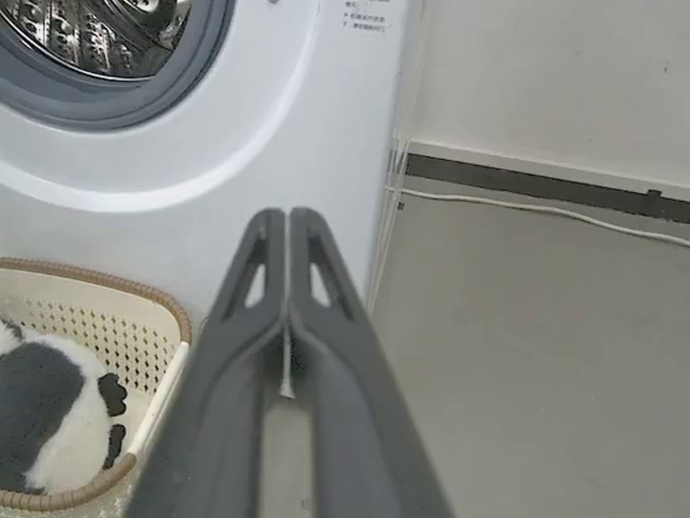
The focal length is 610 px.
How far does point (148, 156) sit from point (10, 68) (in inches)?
6.35

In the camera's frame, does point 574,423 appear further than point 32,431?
Yes

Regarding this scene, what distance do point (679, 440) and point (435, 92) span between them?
0.572m

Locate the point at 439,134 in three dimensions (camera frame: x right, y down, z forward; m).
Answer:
(0.156, -0.210, 1.027)

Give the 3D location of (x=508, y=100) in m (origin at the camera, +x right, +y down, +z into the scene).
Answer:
(0.255, -0.250, 0.968)

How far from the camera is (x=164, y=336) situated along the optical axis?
2.023 feet

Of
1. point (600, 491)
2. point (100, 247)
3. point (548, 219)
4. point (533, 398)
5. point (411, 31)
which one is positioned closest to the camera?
point (411, 31)

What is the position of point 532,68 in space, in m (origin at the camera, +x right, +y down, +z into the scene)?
(0.281, -0.289, 0.930)

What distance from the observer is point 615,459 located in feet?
2.323

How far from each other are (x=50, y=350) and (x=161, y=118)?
0.825ft

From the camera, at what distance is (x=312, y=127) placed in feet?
1.496

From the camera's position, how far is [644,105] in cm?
93.4

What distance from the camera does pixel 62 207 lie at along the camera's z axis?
570 mm

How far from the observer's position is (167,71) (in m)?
0.473

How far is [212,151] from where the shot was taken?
511mm

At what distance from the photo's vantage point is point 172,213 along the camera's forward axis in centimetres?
54.3

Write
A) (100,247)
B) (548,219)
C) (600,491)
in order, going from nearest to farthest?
(100,247), (600,491), (548,219)

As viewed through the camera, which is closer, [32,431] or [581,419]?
[32,431]

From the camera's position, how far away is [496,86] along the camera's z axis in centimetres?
95.6

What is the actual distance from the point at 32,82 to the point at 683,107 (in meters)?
0.882

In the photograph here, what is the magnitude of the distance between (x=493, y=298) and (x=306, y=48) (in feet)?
1.803

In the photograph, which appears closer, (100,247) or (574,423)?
(100,247)

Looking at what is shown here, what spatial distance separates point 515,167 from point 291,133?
65.5cm
